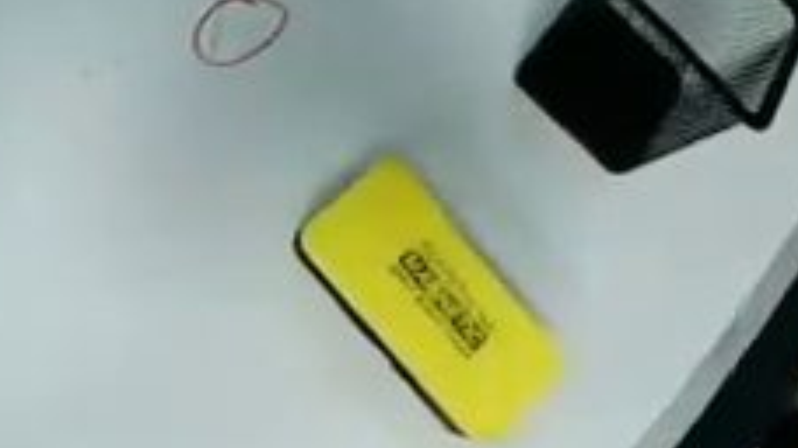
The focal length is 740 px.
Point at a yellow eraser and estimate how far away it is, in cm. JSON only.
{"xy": [383, 246], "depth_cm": 27.2}
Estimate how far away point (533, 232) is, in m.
0.321
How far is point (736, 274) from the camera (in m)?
0.356
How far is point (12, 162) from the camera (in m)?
0.255
